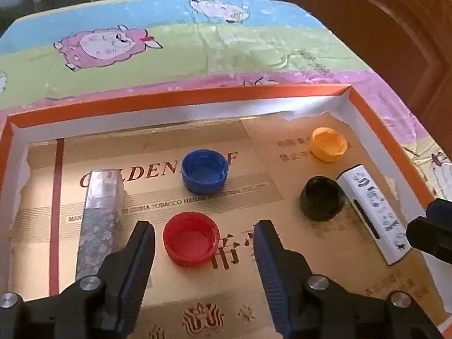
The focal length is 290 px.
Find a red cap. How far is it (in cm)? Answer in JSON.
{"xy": [191, 241], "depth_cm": 15.4}
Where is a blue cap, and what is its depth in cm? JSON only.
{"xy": [205, 171], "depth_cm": 18.9}
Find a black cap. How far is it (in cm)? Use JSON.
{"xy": [323, 197], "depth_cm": 17.6}
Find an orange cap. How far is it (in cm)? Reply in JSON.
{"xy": [328, 143], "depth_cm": 21.5}
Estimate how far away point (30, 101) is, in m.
0.235
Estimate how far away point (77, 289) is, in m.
0.071
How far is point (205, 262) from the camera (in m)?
0.151
